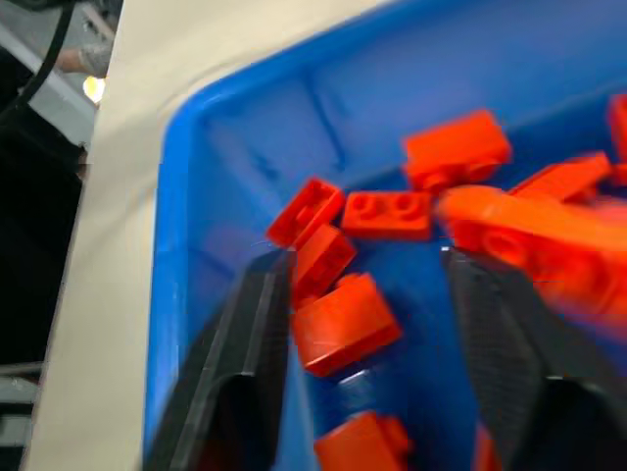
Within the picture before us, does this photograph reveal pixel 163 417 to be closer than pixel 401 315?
Yes

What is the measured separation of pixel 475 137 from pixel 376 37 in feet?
0.166

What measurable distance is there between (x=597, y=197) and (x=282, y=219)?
0.109m

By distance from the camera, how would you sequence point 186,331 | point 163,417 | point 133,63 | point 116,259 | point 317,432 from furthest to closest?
point 133,63 > point 116,259 > point 317,432 > point 186,331 > point 163,417

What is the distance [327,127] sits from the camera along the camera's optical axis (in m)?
0.150

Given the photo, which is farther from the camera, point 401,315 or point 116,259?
point 116,259

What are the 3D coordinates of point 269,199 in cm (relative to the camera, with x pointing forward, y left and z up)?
(16.7, 1.7, 1.5)

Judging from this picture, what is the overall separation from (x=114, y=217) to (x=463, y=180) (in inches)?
7.57

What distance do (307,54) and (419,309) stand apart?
95mm

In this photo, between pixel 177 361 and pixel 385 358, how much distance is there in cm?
7.2

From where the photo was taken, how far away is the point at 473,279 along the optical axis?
0.084m

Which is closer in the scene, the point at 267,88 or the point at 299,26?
the point at 267,88

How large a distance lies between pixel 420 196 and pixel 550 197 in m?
0.041

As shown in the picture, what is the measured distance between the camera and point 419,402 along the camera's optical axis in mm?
119

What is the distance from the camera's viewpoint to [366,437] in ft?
0.340

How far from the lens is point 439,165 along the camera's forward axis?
0.141 meters

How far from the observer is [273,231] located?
0.513 feet

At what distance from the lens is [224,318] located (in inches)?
2.86

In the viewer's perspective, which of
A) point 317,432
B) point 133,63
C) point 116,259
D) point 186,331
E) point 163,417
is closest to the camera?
point 163,417

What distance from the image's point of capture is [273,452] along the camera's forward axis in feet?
0.237

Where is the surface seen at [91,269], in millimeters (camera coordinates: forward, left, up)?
(212, 120, -19)

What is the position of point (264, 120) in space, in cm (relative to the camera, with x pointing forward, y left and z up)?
(14.4, 1.7, 4.3)

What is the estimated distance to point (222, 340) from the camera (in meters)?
0.067
